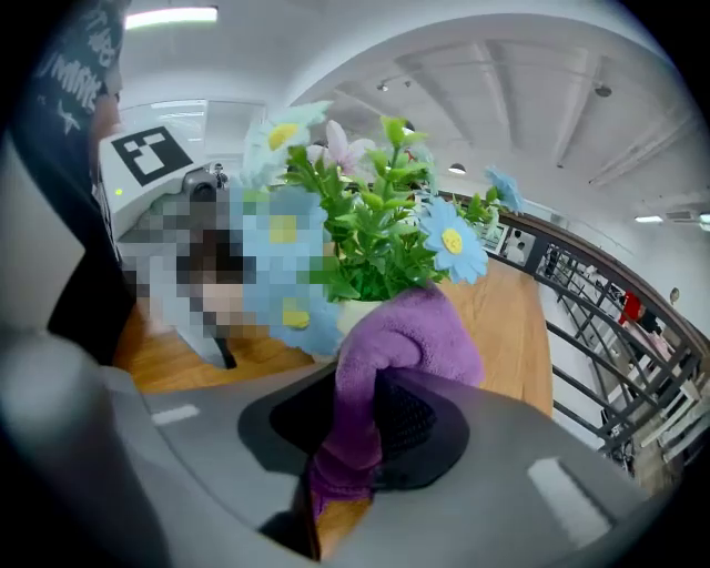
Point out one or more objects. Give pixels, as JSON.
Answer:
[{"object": "purple fleece cloth", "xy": [404, 334]}]

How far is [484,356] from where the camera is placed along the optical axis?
6.78 inches
